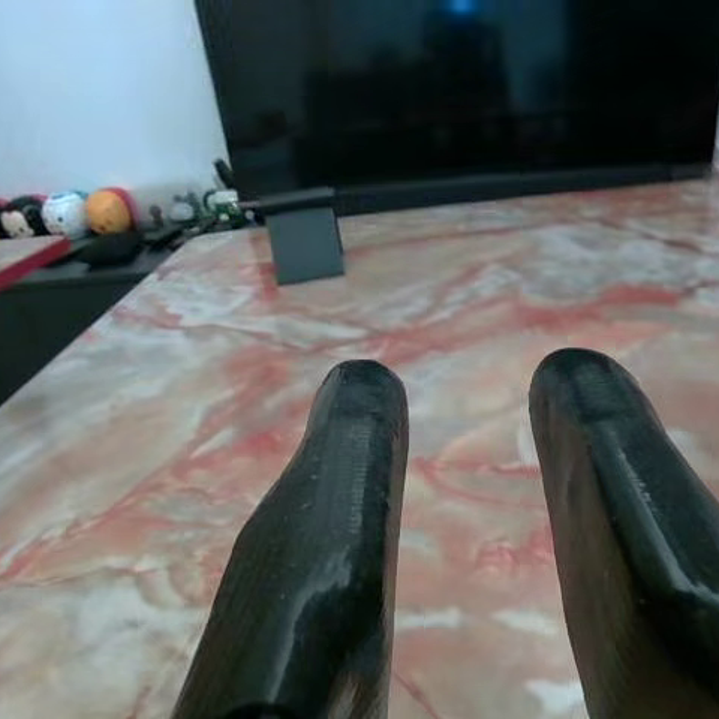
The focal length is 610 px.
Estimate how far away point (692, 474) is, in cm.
7.2
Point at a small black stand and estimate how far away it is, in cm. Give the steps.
Location: (301, 223)
Edge pixels: (286, 193), (300, 282)
Size in pixels = √((300 - 286)² + (282 - 193)²) = 90 px
True size ≈ 8.7 cm
Distance from the camera = focal length · true size / size in pixels = 610 · 8.7 / 90 = 59.0 cm
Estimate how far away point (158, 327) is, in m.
0.519
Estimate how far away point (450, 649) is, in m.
0.214
